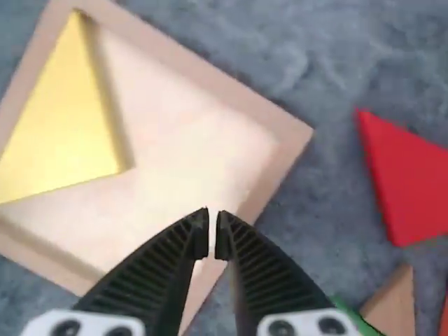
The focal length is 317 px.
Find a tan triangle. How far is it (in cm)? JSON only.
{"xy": [393, 302], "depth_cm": 15.5}
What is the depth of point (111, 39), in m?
0.142
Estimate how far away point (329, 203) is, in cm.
15.3
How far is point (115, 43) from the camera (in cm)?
14.2
